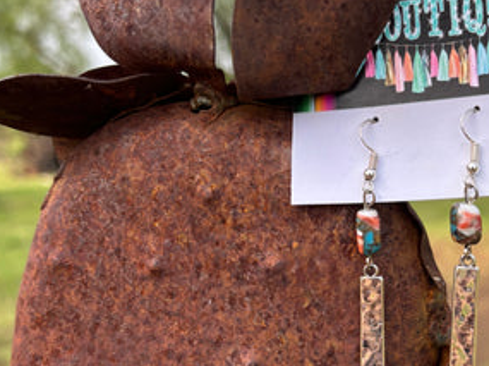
sensor-to-surface at (90,253) distance = 0.375 m
the silver hammered bar earring near (462,332) z-depth = 0.356 m
the silver ear wire hook near (472,157) distance from lens = 0.348 m
depth at the white earring card near (457,69) = 0.351 m
